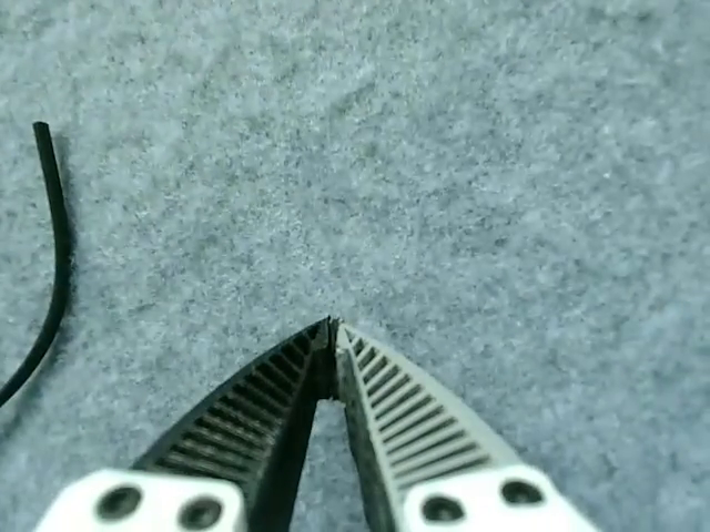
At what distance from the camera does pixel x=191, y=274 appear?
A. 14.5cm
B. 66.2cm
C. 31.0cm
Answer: A
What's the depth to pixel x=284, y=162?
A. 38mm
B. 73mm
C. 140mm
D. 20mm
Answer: C
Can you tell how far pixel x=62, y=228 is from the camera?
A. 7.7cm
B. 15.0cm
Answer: B
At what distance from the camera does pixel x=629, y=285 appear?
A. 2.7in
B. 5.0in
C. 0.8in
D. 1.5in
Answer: B
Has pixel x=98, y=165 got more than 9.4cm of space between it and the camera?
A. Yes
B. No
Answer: A
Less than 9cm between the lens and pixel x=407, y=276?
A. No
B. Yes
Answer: A
